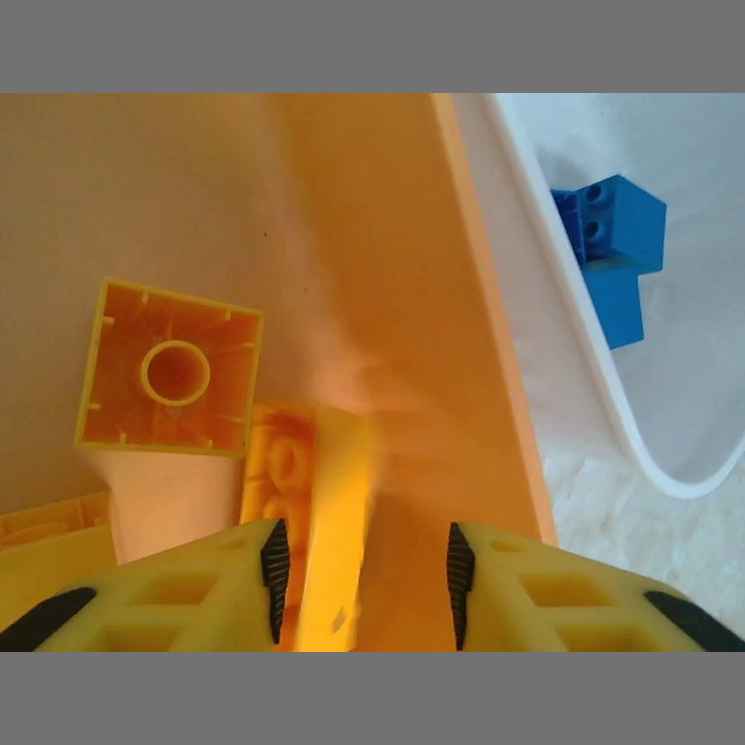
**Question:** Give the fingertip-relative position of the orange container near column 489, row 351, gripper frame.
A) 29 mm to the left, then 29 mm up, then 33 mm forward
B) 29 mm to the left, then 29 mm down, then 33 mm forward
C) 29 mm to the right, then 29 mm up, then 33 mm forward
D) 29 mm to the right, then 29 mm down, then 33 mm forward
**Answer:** C

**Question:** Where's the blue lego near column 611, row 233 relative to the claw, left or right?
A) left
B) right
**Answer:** B

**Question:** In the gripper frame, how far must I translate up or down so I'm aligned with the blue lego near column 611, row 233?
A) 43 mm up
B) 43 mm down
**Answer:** A

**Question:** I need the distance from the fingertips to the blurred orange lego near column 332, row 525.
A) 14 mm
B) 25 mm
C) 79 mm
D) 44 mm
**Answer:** B

